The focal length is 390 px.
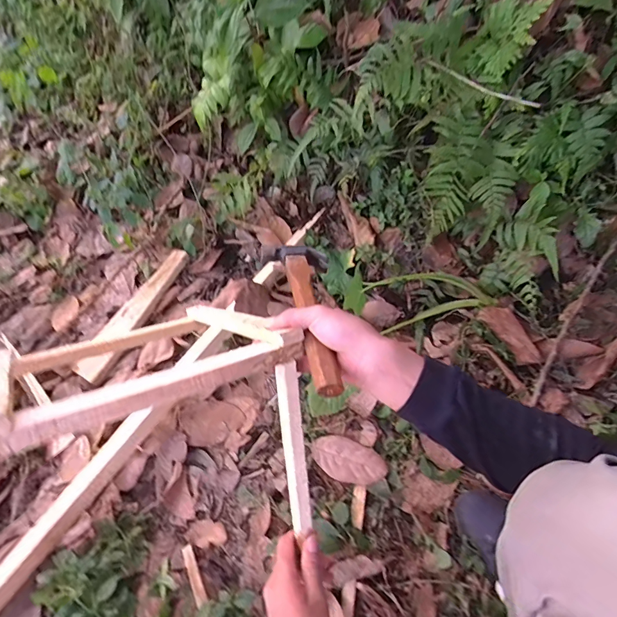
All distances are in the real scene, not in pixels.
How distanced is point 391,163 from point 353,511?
61.3cm

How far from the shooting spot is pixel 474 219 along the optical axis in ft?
2.242

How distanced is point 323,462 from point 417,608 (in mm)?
235

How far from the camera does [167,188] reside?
3.362 ft

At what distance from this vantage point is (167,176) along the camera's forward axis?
1.041 metres

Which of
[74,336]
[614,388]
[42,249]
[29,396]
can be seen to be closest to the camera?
[614,388]

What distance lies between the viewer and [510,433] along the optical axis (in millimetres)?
357

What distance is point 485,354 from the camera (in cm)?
65.5

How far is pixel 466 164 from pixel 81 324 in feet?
2.788

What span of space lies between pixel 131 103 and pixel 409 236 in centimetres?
80.4

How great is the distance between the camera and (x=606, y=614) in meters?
0.177

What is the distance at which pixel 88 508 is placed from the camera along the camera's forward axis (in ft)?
2.208

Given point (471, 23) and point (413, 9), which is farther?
point (413, 9)

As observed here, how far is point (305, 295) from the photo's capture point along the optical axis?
0.468 metres

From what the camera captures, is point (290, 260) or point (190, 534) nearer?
point (290, 260)

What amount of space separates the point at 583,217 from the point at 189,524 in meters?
0.797

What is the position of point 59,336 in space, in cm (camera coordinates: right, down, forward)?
(-53.7, 6.0, 83.8)

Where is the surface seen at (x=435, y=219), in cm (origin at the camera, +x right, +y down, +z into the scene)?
(23.5, -16.5, 71.6)

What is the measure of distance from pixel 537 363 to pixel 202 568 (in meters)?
0.623

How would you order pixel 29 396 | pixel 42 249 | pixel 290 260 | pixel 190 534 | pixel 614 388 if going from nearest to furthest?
pixel 290 260
pixel 614 388
pixel 190 534
pixel 29 396
pixel 42 249

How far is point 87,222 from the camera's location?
1.032 metres

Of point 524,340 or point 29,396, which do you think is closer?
point 524,340

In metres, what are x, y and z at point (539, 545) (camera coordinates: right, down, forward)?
(0.129, 0.132, 0.216)
